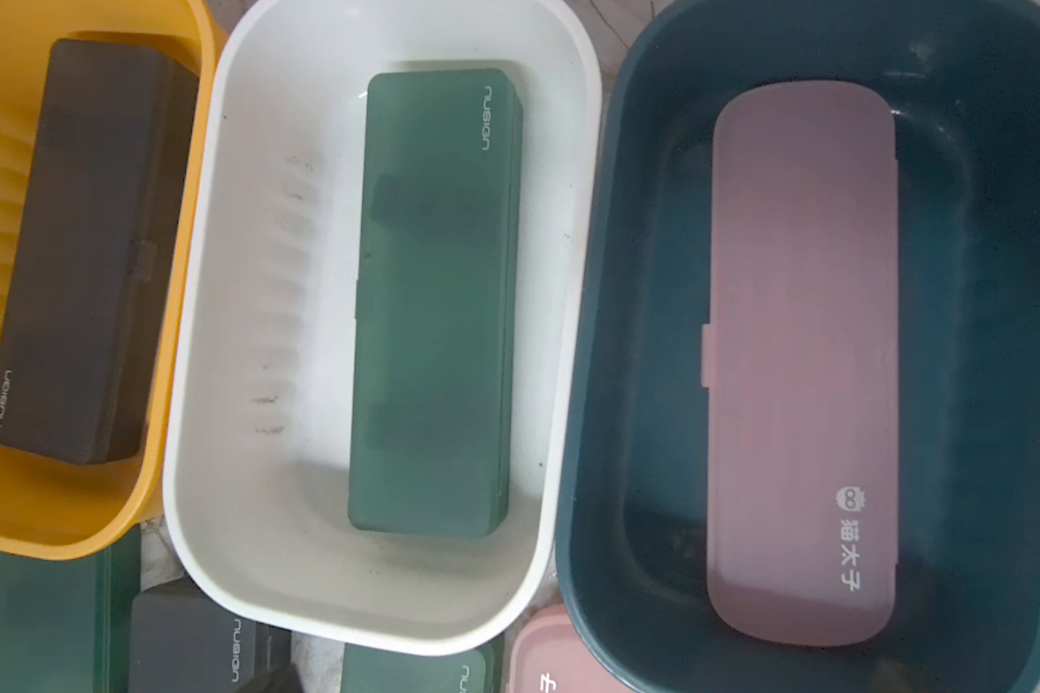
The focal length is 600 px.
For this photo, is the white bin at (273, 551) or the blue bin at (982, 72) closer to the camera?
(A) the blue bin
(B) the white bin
A
